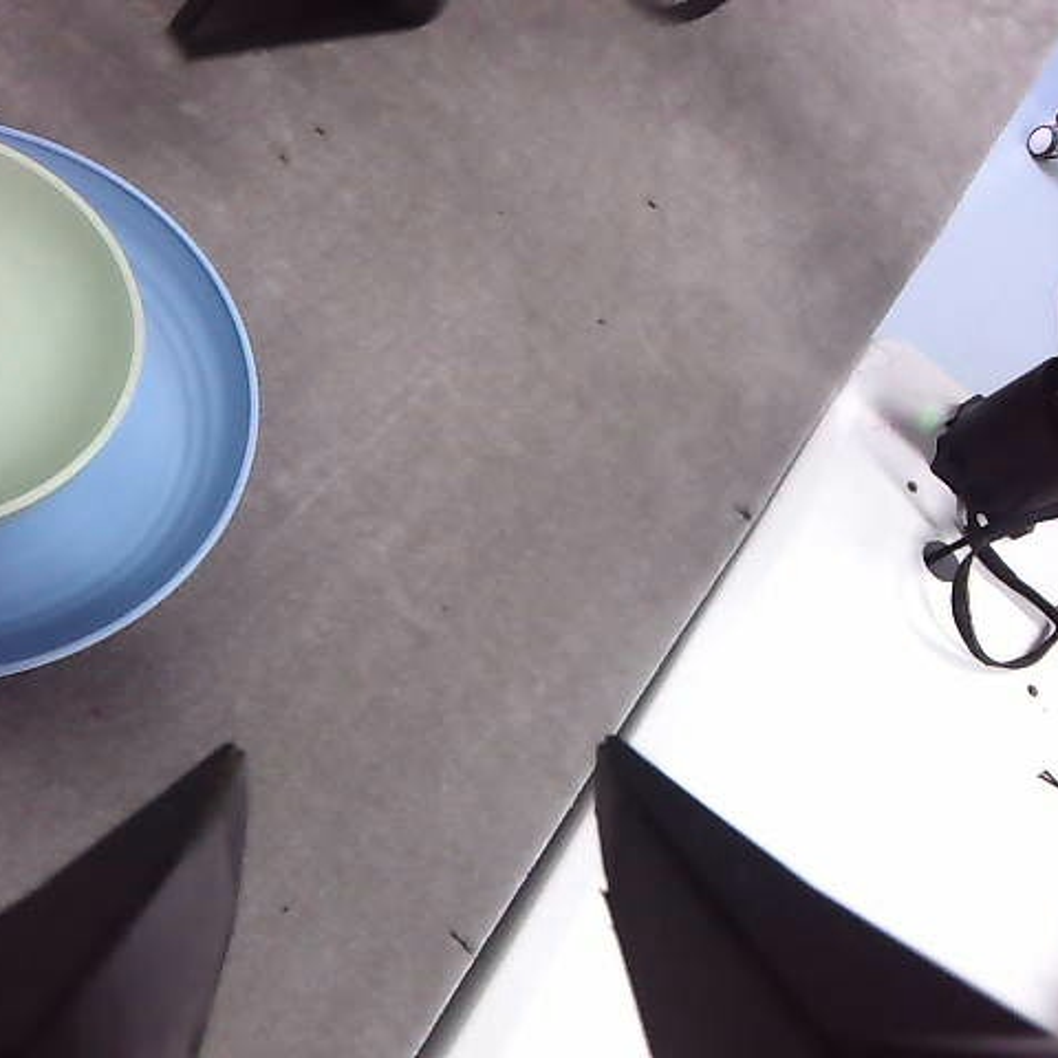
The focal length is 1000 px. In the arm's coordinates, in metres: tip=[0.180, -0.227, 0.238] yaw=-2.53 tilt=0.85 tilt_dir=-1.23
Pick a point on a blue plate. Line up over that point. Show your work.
Blue plate: pixel (7, 596)
Going straight down, the gripper lands at: (227, 925)
Error right in the picture ≈ -0.074 m
Error up in the picture ≈ 0.084 m
Picture right, in the arm's axes = (cos(yaw), sin(yaw)) = (cos(-2.53), sin(-2.53)) = (-0.819, -0.574)
Picture up, in the arm's axes = (-sin(yaw), cos(yaw)) = (0.574, -0.819)
Move = error right × picture right + error up × picture up = -0.074 × (-0.819, -0.574) + 0.084 × (0.574, -0.819) = (0.109, -0.026) m
Target = tip + move = (0.180, -0.227) + (0.109, -0.026) = (0.289, -0.253) m
Distance to move = √(0.109² + (-0.026)²) = 0.112 m
Lined up before the move (within 0.02 m)? 0.112 ≥ 0.02, so no
